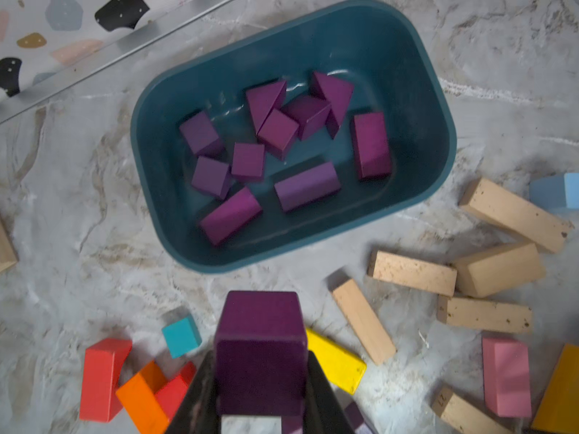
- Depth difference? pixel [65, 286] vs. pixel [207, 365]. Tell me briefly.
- Subtracting the depth of pixel [207, 365] from that of pixel [65, 286] gives 0.155 meters.
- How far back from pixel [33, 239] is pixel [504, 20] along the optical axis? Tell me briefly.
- In this image, pixel [504, 20] is behind pixel [33, 239] by roughly 0.050 meters.
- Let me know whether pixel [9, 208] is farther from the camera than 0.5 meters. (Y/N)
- N
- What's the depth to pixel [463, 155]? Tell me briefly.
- Relative to the camera, pixel [463, 155] sits at a depth of 0.269 meters.
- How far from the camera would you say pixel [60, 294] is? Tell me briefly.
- The depth of pixel [60, 294] is 0.233 meters.
